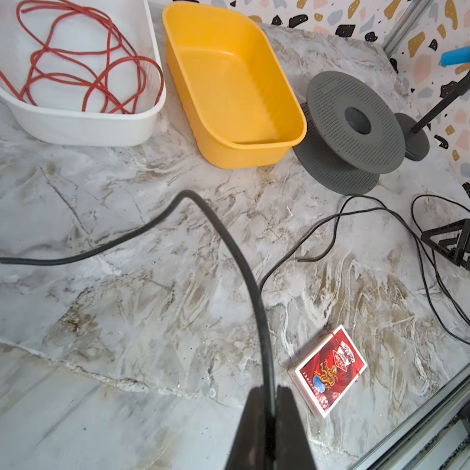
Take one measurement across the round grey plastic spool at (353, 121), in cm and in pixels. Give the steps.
Physical size ~ 19.4 cm
Edge pixels: (312, 79), (398, 166)
Size in the image = sqrt((398 - 312)**2 + (166 - 79)**2) = 122 px
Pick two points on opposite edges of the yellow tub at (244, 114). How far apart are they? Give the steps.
Physical size ~ 24.8 cm
Edge pixels: (203, 5), (263, 165)
Size in the image = sqrt((263 - 203)**2 + (165 - 5)**2) = 171 px
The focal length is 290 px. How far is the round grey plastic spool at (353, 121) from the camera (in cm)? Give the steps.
Depth = focal length * physical size / size in the image = 290 * 19.4 / 122 = 46.1 cm
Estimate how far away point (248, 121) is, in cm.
47.1
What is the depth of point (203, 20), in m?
0.451
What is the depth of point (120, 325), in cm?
29.6
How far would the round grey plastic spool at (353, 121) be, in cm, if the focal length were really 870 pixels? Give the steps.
Depth = focal length * physical size / size in the image = 870 * 19.4 / 122 = 138.3 cm
